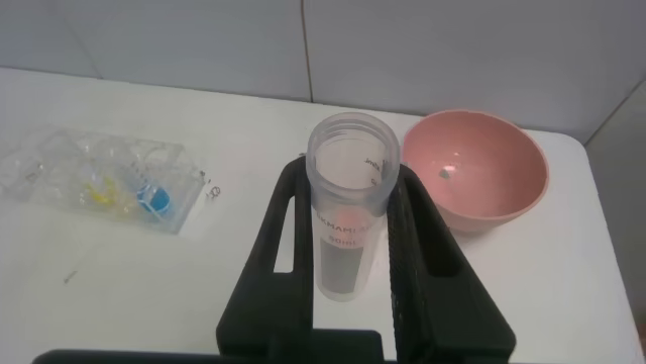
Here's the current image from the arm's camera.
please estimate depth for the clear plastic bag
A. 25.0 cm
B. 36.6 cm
B
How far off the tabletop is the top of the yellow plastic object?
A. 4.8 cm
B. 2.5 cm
A
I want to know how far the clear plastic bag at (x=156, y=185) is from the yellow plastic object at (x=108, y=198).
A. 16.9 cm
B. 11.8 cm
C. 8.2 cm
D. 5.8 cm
C
